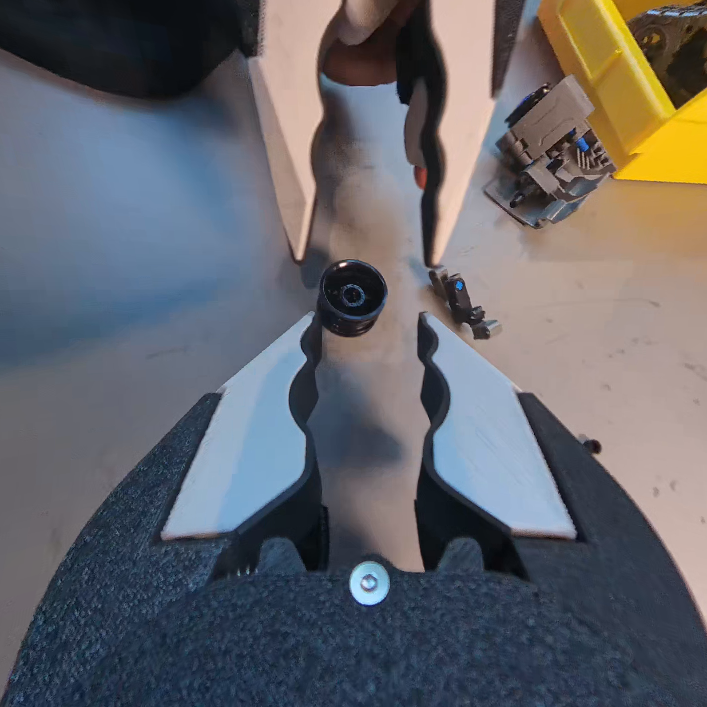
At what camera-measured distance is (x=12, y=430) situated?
13.8cm

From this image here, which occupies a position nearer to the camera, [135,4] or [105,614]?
[105,614]

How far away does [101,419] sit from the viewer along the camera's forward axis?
14.4 cm

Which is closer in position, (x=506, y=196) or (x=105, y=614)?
(x=105, y=614)

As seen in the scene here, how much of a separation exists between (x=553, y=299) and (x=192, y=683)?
21.9cm

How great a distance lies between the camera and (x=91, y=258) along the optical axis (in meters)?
0.165

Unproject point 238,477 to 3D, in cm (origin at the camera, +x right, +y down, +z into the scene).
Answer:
(-2.2, 2.5, 7.3)

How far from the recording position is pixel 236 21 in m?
0.217

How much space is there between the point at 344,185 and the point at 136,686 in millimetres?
209

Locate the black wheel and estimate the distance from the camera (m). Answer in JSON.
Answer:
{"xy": [352, 301], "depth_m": 0.165}

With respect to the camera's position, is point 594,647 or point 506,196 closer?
point 594,647

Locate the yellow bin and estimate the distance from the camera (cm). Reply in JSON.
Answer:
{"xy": [686, 123], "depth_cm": 19.7}

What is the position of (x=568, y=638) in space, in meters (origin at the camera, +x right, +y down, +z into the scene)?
(0.028, 0.037, 0.045)

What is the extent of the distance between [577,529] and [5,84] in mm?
295

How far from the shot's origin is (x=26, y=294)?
155mm

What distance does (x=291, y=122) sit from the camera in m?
0.121

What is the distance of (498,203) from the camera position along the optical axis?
0.217 meters

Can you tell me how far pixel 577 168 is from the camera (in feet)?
0.748

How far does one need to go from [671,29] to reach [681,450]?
0.300 meters
